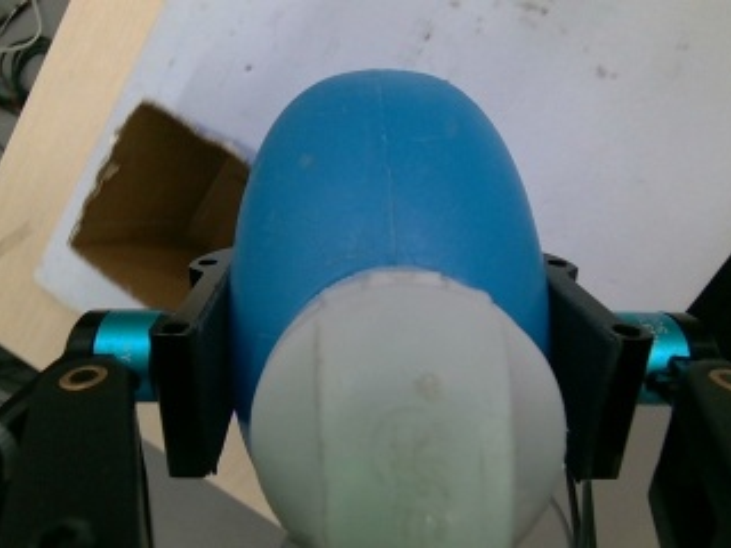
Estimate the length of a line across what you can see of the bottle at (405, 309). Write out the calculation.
Actual size: about 5.8 cm
Opposite edges: (231, 325), (545, 298)
Apparent size = sqrt((545 - 231)^2 + (325 - 298)^2) = 315 px
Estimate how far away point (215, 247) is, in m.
0.443
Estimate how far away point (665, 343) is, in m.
0.082
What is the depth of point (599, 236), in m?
0.401
